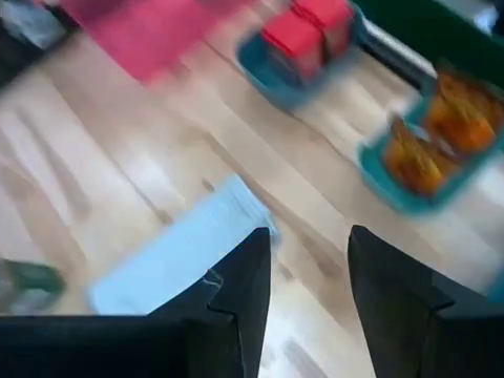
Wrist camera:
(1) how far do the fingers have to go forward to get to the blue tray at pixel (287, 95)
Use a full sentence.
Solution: Along the gripper's pointing direction, the blue tray at pixel (287, 95) lies ahead of the fingertips by 12.7 inches.
